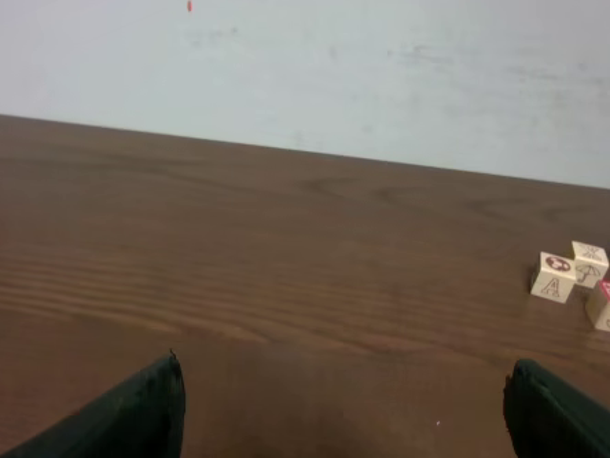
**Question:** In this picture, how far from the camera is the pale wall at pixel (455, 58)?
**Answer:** 20.9 in.

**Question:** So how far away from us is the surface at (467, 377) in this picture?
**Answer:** 11.9 in.

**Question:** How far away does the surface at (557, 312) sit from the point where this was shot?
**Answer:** 14.2 in.

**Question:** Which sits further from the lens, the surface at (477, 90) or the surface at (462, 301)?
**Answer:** The surface at (477, 90).

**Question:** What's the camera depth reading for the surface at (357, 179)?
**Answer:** 21.8 in.

